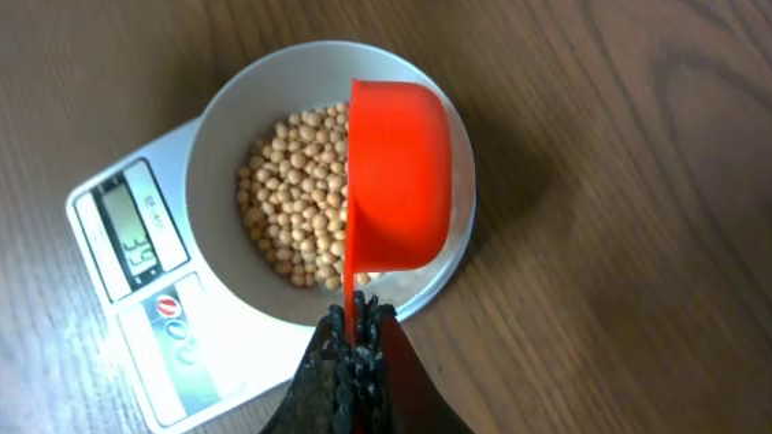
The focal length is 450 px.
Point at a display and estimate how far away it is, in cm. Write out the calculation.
Position in the image: (137, 251)
Opposite edges: (111, 190), (145, 271)
Size in pixels = √((145 − 111)² + (271 − 190)²) = 88 px
Real size ≈ 5.2 cm
Distance = focal length × real size / size in pixels = 450 × 5.2 / 88 = 26.6 cm
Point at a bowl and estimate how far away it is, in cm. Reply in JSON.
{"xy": [299, 80], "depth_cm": 20.4}
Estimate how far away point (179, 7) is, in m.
0.29
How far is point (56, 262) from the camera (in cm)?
27.1
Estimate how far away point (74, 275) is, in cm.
26.9
